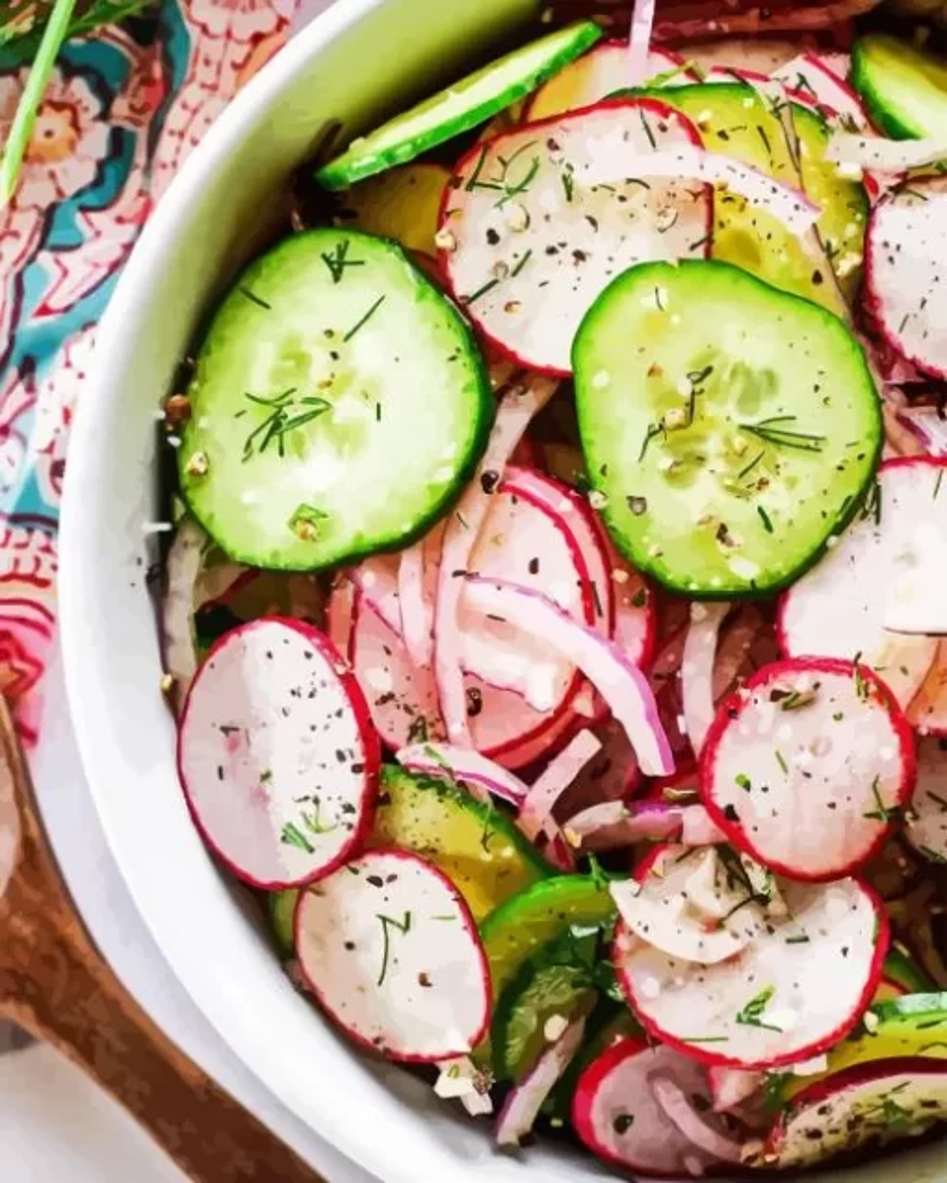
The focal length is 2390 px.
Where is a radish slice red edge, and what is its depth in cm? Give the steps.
Pixel: (557, 212)
Edge pixels: (465, 309), (686, 117)
Apparent size = √((686 − 465)² + (309 − 117)²) = 293 px
Physical size ≈ 3.9 cm
Depth = focal length × physical size / apparent size = 2390 × 3.9 / 293 = 31.8 cm
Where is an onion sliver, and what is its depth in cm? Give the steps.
Pixel: (587, 662)
Edge pixels: (470, 576), (673, 758)
Apparent size = √((673 − 470)² + (758 − 576)²) = 273 px
Physical size ≈ 3.5 cm
Depth = focal length × physical size / apparent size = 2390 × 3.5 / 273 = 30.6 cm
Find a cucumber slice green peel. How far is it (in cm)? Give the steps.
Pixel: (331, 407)
Edge pixels: (264, 567), (398, 247)
Apparent size = √((398 − 264)² + (567 − 247)²) = 347 px
Physical size ≈ 4.6 cm
Depth = focal length × physical size / apparent size = 2390 × 4.6 / 347 = 31.7 cm
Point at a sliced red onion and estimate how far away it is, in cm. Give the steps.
Pixel: (465, 545)
Edge pixels: (450, 738), (517, 385)
Apparent size = √((517 − 450)² + (738 − 385)²) = 359 px
Physical size ≈ 4.8 cm
Depth = focal length × physical size / apparent size = 2390 × 4.8 / 359 = 32.0 cm
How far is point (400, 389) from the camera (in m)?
0.31
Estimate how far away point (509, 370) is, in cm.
32.2
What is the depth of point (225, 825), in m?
0.33
